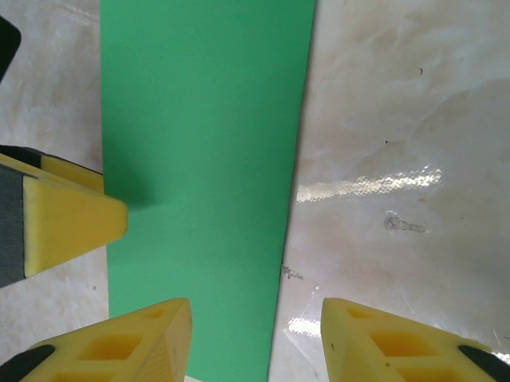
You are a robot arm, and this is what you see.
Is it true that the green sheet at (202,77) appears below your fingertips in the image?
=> No.
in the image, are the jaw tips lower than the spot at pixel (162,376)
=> No.
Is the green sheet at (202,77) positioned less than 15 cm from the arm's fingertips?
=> Yes.
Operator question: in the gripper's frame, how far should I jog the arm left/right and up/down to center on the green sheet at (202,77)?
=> Left: 2.5 cm, then up: 5.8 cm.
